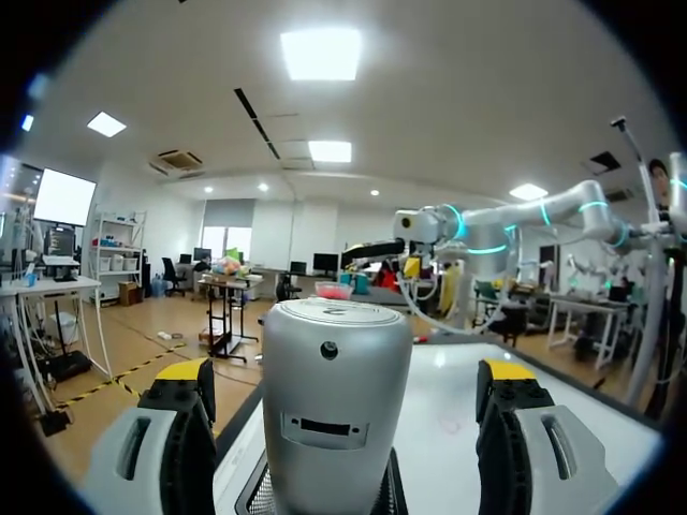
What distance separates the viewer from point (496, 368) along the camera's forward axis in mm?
77

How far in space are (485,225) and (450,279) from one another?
4165 mm

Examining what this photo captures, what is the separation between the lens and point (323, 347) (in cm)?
6.0

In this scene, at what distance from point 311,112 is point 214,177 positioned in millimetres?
2596

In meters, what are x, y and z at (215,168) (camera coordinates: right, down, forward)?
(-2.498, -1.804, 3.446)

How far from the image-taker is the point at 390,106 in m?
1.92

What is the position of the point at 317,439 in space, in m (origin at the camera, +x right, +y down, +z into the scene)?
(-0.010, 0.056, 0.057)

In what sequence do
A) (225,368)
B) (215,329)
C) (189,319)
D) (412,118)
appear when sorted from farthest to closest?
(189,319) → (215,329) → (412,118) → (225,368)

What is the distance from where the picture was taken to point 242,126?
2.23m

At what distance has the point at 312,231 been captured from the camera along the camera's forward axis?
4716 millimetres

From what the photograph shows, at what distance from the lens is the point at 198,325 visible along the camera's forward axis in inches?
99.39

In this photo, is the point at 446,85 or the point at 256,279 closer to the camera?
the point at 446,85

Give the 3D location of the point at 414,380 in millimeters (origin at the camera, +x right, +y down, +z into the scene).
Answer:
(130, 226, 393)

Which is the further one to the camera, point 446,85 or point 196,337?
point 196,337

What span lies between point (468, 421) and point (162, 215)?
18.249 ft

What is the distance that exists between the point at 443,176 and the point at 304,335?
4.06m

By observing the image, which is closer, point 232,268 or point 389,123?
point 232,268

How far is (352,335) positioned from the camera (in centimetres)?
6.2

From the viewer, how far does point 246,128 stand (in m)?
2.30

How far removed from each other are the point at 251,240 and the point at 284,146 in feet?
8.04

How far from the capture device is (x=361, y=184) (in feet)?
13.40

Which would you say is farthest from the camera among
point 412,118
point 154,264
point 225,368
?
point 154,264

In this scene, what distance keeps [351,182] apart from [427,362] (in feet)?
13.00
